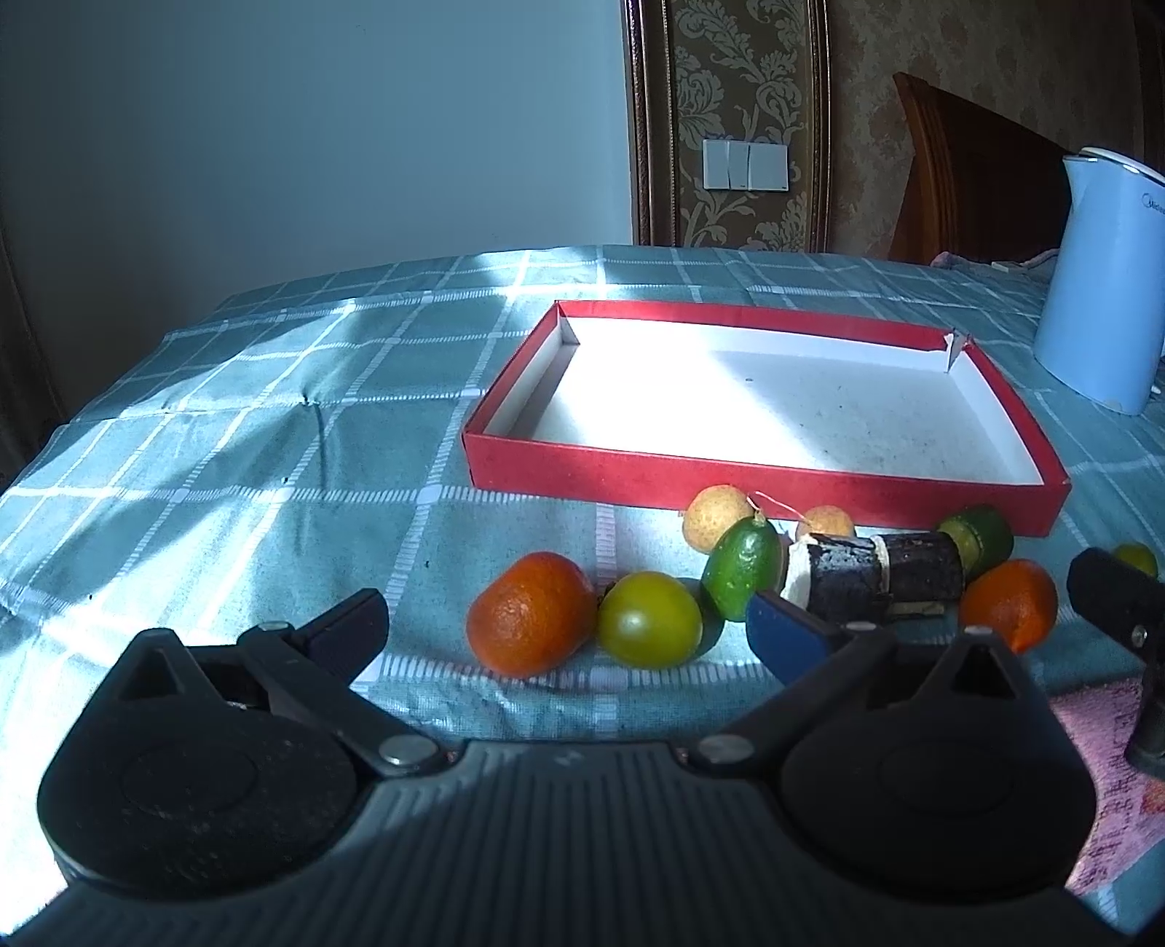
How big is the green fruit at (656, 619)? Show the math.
Physical size ≈ 3.6 cm
Edge pixels: (598, 615), (703, 624)
Size in pixels = √((703 - 598)² + (624 - 615)²) = 105 px
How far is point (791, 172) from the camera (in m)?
0.834
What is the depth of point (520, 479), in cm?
25.8
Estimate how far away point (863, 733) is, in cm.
5.7
